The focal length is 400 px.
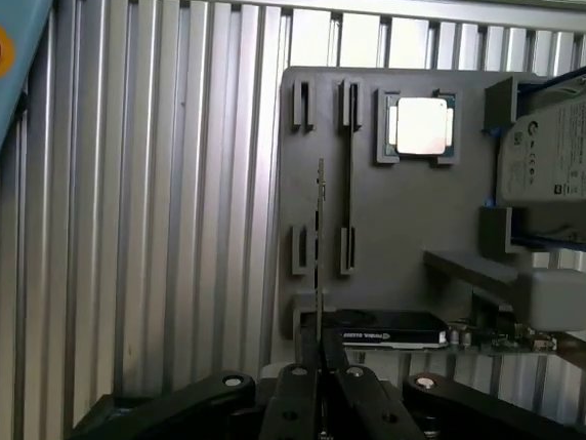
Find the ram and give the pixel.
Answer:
(321, 240)

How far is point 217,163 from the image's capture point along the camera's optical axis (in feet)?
1.056

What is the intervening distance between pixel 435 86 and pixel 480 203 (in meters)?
0.100

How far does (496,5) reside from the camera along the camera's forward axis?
1.086 feet

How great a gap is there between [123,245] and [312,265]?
5.99 inches

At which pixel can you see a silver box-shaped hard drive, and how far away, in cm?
(561, 149), 25.3 cm

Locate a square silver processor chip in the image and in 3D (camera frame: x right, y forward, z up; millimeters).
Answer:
(422,127), at (98, 307, 70)

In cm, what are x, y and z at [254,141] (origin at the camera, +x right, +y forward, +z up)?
(-3.1, 32.3, 6.3)

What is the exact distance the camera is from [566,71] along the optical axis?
33.6 centimetres

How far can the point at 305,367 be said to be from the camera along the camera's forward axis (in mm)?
112

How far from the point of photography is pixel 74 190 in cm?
31.6

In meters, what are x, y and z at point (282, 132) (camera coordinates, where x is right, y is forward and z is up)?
(-0.009, 0.318, 0.068)

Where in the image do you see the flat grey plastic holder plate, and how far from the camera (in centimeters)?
(408, 220), 32.3 centimeters

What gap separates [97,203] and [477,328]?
0.973 feet

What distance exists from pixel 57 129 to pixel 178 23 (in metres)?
0.127

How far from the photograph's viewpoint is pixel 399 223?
0.323 meters

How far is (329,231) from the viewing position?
1.049 ft

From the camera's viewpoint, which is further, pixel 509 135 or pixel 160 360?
pixel 160 360

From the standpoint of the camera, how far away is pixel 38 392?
0.319 m
